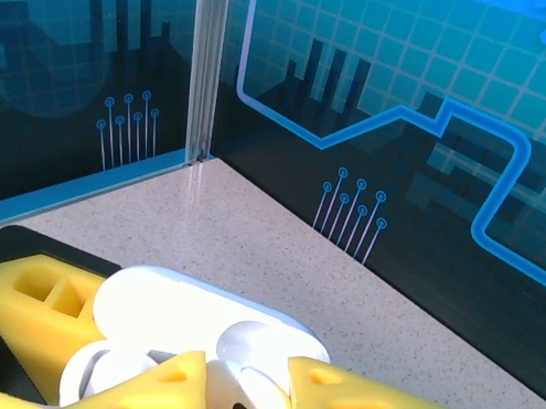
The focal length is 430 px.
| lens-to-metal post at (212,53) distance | 0.813 m |
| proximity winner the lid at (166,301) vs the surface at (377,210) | the lid at (166,301) |
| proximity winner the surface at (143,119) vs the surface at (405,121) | the surface at (405,121) |
